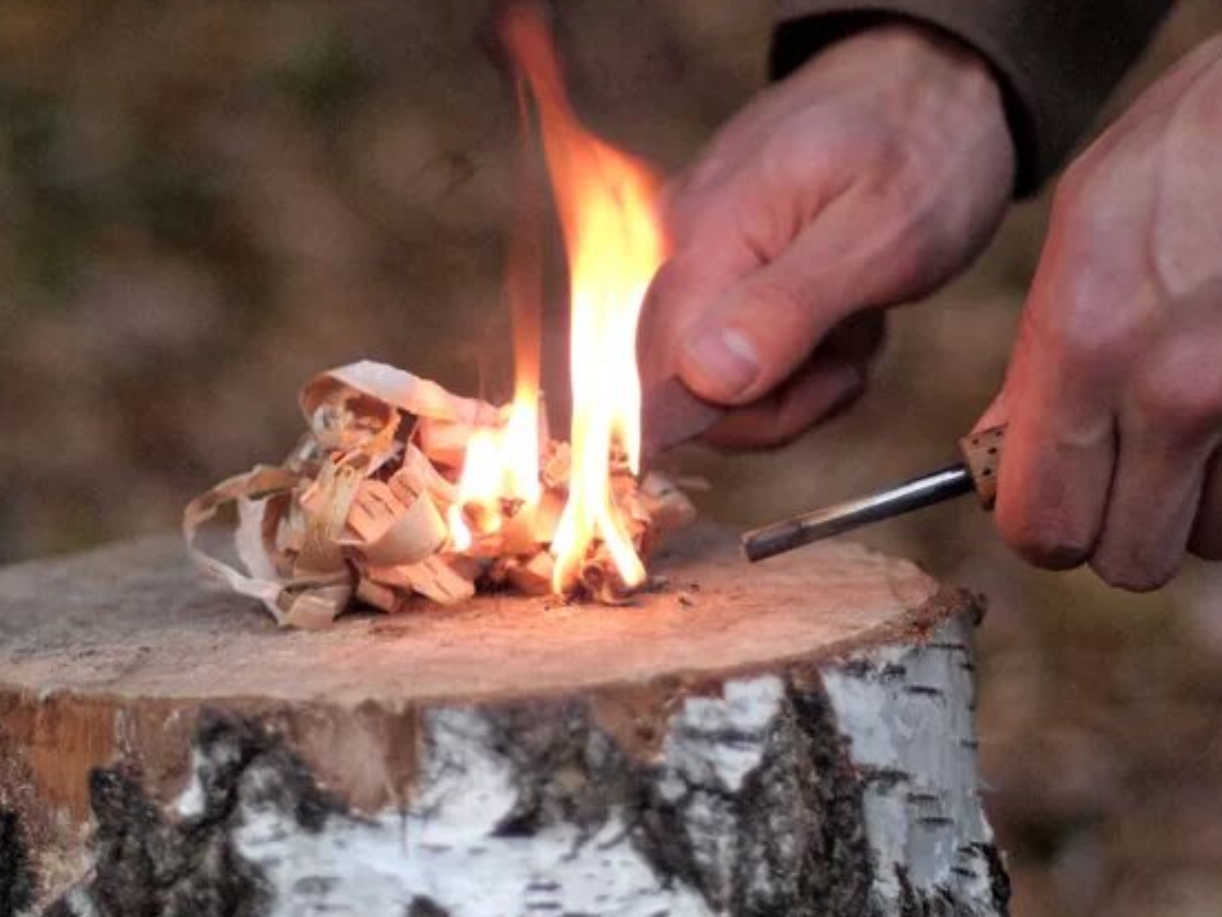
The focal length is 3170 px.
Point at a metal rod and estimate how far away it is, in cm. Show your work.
Position in the image: (857, 512)
Edges: (742, 550), (970, 477)
Size in the image = sqrt((970 - 742)^2 + (550 - 477)^2) = 239 px
Real size: about 5.4 cm
Depth = focal length * real size / size in the image = 3170 * 5.4 / 239 = 71.6 cm
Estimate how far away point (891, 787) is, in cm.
66.7
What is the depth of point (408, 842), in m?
0.631
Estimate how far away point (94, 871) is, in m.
0.651
